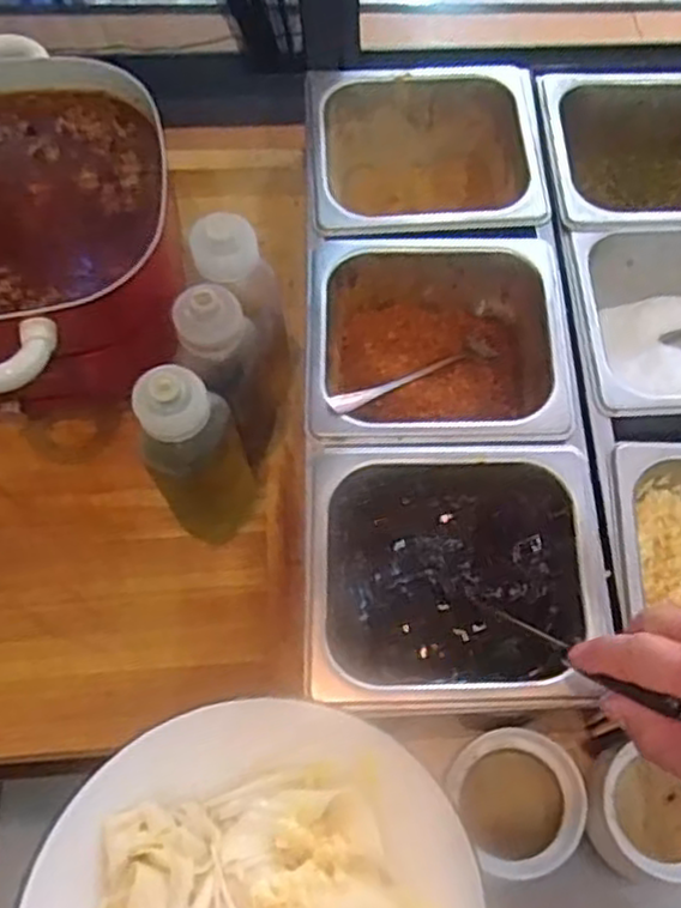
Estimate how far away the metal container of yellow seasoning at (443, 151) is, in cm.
68.3
